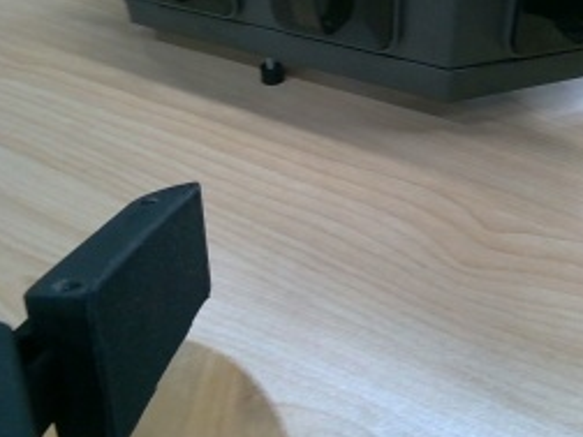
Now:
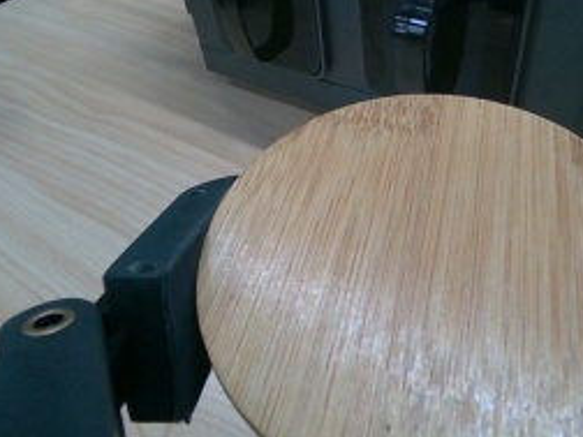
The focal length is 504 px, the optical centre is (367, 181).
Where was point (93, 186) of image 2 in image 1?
[12, 123]
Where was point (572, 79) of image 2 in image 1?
out of view
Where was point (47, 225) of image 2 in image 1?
out of view
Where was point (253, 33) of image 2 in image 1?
out of view
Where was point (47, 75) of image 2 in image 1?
out of view
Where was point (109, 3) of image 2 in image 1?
out of view
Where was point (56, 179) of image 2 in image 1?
out of view
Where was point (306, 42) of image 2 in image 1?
out of view
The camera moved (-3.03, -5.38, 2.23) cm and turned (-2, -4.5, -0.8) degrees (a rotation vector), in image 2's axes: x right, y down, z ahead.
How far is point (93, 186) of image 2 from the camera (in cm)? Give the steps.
In image 1: (12, 123)
Lens distortion: small
With the camera's turn undone = (12, 123) rotated by (2, 4.5, 0.8) degrees = (68, 104)
Parallax in y = 104 - 186 = -82 px
Pixels from centre = 104 - 181 = -77 px
Depth = (focal length · move down - pixels from centre · move ahead) / parallax = (504 · (-5.38) - (-77) · 2.23) / (-82) = (-2711.52 - (-171.71)) / (-82) = -2539.81 / (-82) = 31.0 cm
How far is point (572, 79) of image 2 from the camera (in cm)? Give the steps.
In image 1: out of view, so can't triangulate
Depth by eye ≈ 21.3 cm
